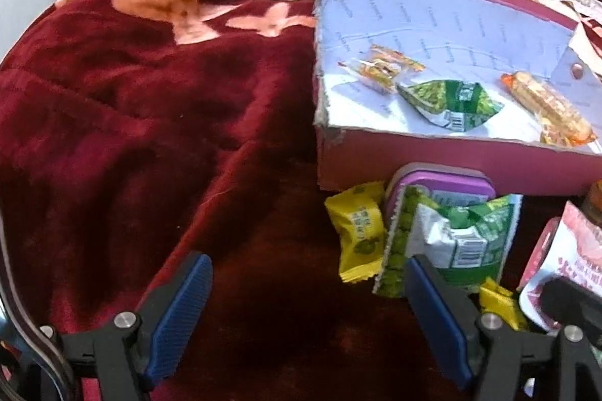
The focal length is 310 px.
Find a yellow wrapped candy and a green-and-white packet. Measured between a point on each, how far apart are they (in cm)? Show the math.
Yellow wrapped candy: at (362, 229), depth ≈ 14.1 cm
Green-and-white packet: at (451, 239), depth ≈ 11.9 cm
Gap across the image ≈ 3.6 cm
Depth gap = 14.1 - 11.9 = 2.2 cm
Distance = √(gap across the image² + depth gap²) = √(3.6² + 2.2²) = 4.2 cm
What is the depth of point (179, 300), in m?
0.081
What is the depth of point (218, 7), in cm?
33.8
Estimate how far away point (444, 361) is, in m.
0.070
